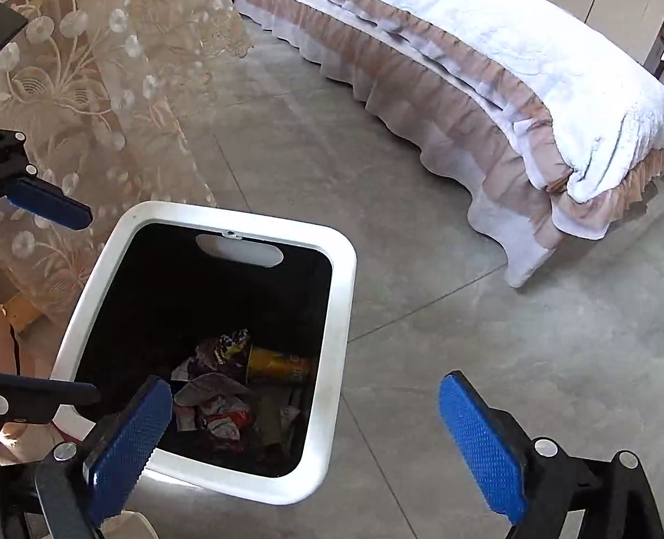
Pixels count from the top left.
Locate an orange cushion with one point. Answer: This photo doesn't show any orange cushion.
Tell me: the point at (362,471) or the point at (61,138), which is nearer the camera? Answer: The point at (61,138).
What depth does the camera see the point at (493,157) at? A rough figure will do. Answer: Around 560 millimetres.
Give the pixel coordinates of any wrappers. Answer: (216,404)
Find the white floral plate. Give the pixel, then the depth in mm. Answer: There isn't a white floral plate in this view.
